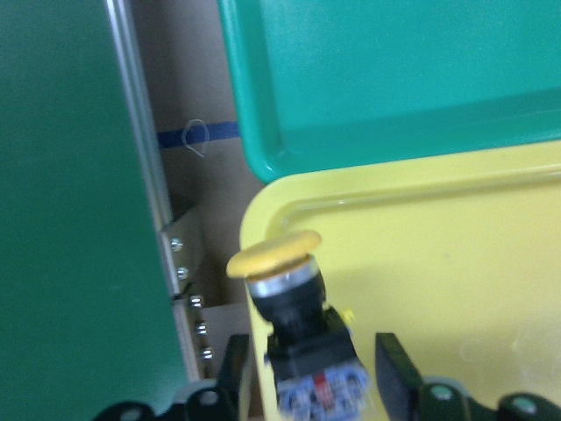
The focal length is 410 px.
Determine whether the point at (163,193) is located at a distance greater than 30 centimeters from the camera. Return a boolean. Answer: false
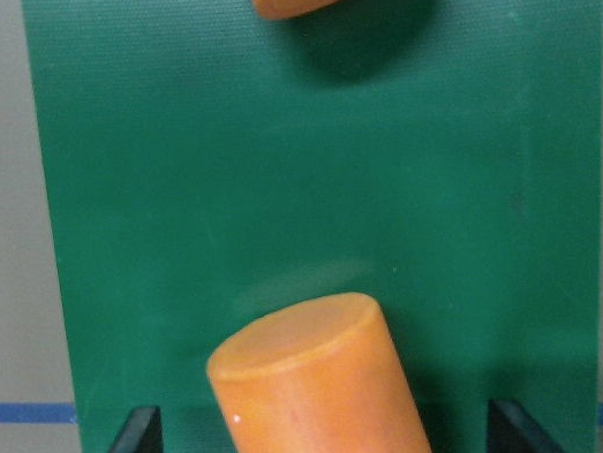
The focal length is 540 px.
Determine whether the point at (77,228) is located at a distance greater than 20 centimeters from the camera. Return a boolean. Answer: false
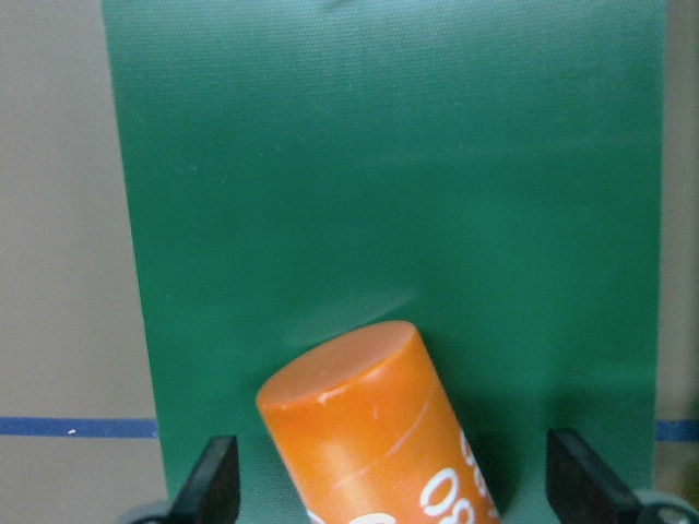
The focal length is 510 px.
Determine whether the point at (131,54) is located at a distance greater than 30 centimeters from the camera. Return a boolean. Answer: false
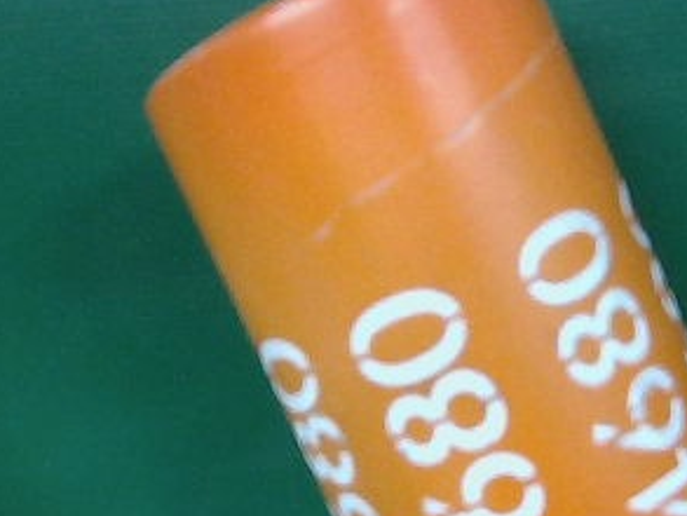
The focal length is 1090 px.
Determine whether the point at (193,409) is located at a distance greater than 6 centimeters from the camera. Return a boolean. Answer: true
